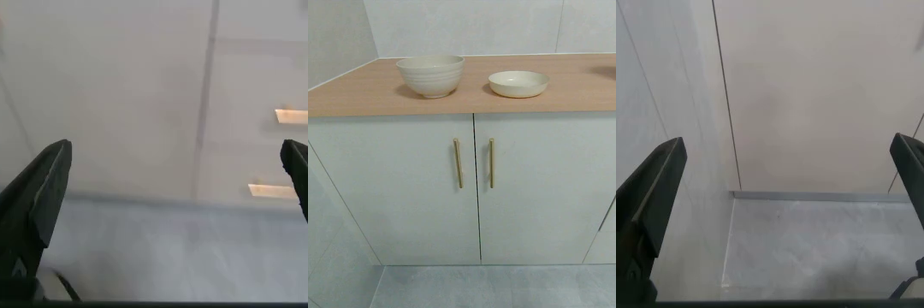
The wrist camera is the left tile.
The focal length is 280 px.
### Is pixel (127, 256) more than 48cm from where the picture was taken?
Yes

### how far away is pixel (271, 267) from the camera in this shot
Roughly 65cm

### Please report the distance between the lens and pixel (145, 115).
Roughly 59cm

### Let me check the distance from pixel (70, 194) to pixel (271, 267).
Roughly 57cm

